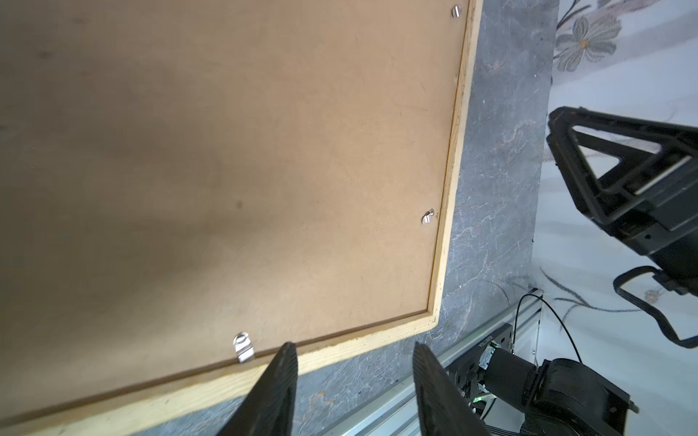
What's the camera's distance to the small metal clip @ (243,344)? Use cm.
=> The distance between the lens and the small metal clip @ (243,344) is 14.6 centimetres.
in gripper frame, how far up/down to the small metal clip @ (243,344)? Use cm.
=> The up/down move of the end effector in its own frame that lines it up with the small metal clip @ (243,344) is 4.3 centimetres down.
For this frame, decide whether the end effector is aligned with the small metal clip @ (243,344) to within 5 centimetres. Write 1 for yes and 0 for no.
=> 0
